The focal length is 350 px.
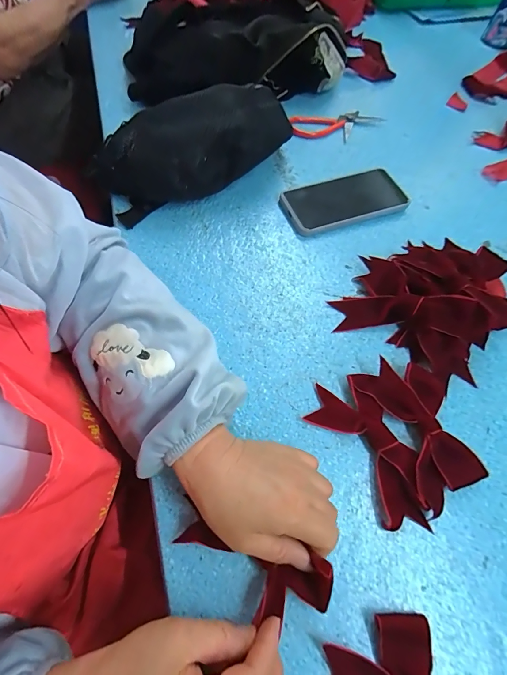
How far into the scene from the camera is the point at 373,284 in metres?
0.411

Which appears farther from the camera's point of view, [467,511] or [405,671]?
[467,511]

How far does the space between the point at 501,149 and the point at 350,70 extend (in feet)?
0.942

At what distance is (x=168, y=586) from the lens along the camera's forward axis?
26.2 cm

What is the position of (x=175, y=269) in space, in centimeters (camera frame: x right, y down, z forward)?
(-9.5, -8.0, 40.4)

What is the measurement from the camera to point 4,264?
0.738 ft

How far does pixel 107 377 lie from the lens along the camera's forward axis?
0.892 ft

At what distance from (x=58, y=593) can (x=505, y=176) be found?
770mm

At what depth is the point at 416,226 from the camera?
0.478m

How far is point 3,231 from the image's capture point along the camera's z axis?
224 millimetres

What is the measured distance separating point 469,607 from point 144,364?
32.0cm

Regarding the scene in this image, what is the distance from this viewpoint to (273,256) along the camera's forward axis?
1.404 ft

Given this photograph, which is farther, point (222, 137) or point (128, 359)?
point (222, 137)

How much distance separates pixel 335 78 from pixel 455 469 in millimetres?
609

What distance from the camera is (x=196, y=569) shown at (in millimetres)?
270

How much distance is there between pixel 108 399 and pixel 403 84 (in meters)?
0.714

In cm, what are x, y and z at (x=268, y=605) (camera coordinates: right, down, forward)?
(0.9, 19.4, 25.0)

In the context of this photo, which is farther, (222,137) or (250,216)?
(250,216)

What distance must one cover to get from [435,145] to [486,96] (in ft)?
0.645

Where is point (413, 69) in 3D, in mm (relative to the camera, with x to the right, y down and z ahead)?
(285, -486, 650)

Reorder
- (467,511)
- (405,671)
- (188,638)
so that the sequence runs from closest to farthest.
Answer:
(188,638), (405,671), (467,511)

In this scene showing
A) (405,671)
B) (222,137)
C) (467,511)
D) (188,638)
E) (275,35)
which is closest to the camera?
(188,638)

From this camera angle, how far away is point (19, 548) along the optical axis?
211 mm
